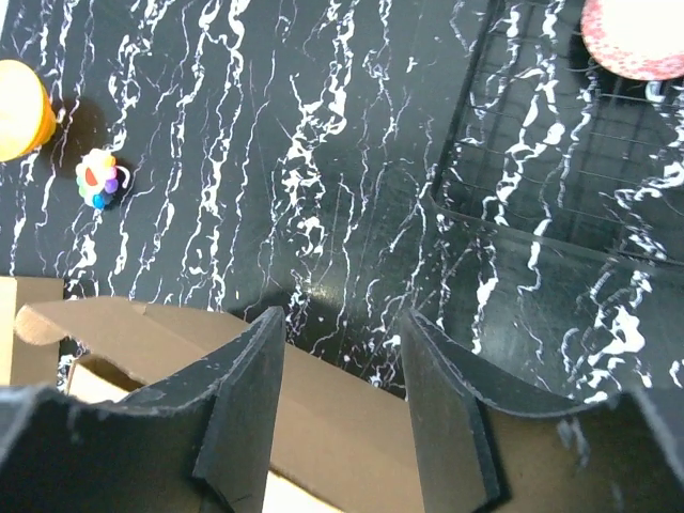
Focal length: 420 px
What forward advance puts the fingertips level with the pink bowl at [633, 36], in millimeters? 267
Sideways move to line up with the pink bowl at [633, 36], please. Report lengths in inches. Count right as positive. 9.1
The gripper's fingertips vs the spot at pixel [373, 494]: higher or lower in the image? higher
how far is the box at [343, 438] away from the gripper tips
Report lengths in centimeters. 15.3
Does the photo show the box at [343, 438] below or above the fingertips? below
